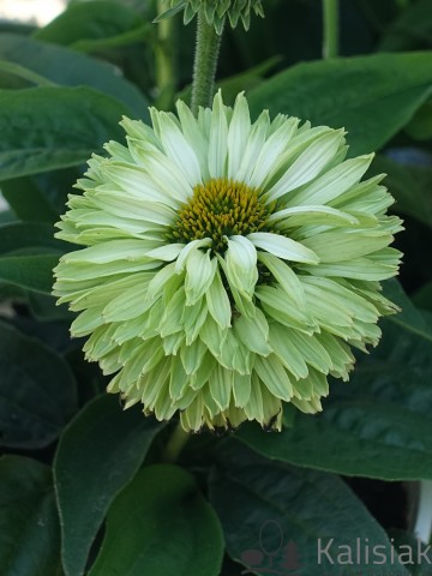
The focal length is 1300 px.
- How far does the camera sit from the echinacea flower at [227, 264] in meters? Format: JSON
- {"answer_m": 0.321}
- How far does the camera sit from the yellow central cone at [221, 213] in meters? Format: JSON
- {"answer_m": 0.337}
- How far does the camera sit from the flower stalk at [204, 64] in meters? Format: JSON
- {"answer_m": 0.364}
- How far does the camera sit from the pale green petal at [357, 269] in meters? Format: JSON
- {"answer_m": 0.327}
